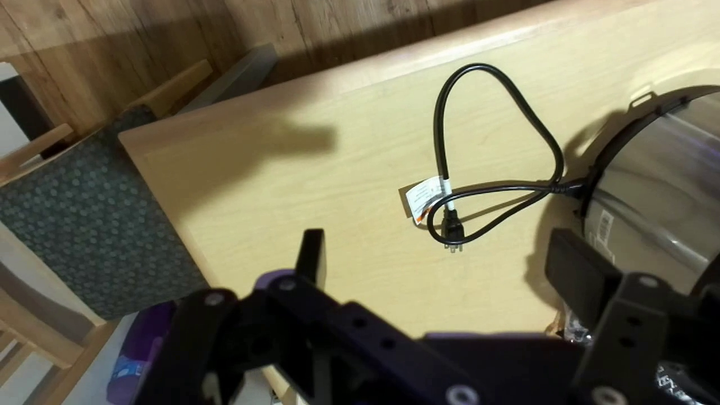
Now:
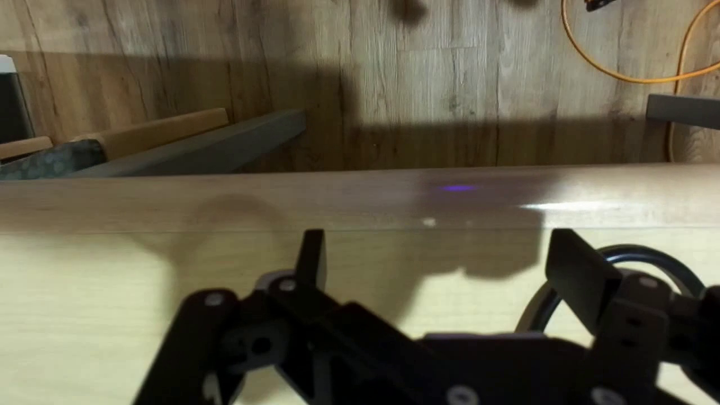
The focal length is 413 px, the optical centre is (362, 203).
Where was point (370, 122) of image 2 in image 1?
[328, 39]
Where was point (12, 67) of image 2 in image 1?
[14, 71]
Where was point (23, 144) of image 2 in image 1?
[53, 134]
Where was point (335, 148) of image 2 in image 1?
[306, 69]
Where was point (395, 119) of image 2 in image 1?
[347, 31]
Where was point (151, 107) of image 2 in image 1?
[144, 75]
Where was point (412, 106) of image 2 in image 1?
[358, 17]
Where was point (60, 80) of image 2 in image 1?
[59, 72]
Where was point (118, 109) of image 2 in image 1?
[117, 84]
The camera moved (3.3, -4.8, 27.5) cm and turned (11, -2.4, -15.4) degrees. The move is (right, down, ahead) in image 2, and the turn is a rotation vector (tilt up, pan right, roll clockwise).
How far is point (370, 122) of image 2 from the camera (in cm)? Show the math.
Match in image 1: (328, 39)
Lens distortion: small
With the camera's turn undone = (328, 39) rotated by (-11, 2.4, 15.4) degrees = (379, 124)
Parallax in x = 379 - 370 = 9 px, too small to triangulate
Depth ≈ 97.4 cm
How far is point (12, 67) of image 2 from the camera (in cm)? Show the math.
Match in image 1: (14, 71)
Lens distortion: small
With the camera's turn undone = (14, 71) rotated by (-11, 2.4, 15.4) degrees = (94, 80)
Parallax in x = 94 - 12 = 82 px
Pixels from centre = 94 - 362 = -268 px
Depth = (focal length × move right - pixels from centre × move ahead) / parallax = (413 × 3.3 - (-268) × 27.5) / 82 = (1362.9 - (-7370)) / 82 = 8732.9 / 82 = 106.5 cm
